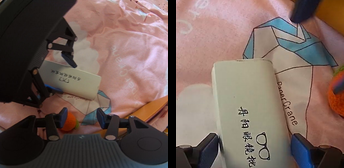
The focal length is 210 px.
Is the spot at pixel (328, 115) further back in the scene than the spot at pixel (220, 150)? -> Yes
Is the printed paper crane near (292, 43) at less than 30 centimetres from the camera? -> Yes
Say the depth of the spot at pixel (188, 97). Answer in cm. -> 19.0 centimetres
